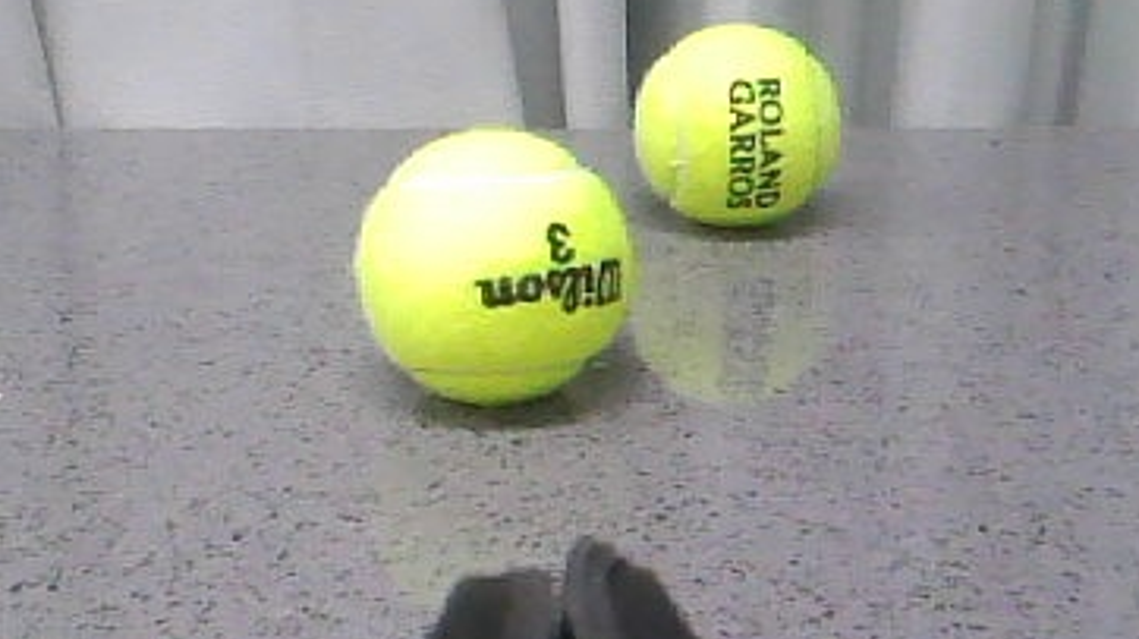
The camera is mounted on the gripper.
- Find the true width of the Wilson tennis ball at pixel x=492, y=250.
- About 0.065m
